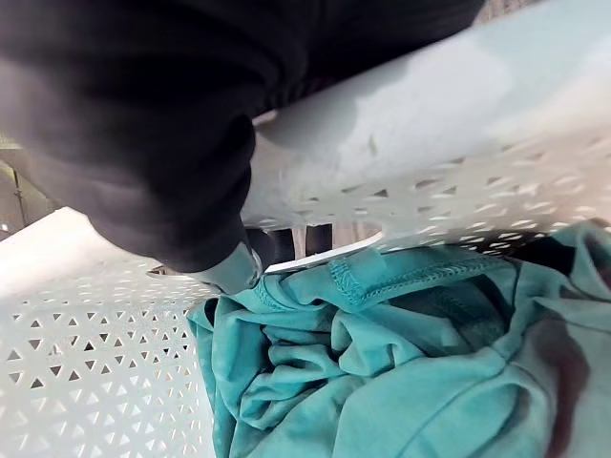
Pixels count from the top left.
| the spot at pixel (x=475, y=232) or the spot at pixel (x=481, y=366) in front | spot at pixel (x=481, y=366) |
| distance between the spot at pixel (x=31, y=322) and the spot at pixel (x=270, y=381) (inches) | 5 |
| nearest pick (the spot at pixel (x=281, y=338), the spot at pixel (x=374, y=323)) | spot at pixel (x=374, y=323) |
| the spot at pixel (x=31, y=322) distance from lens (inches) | 6 |
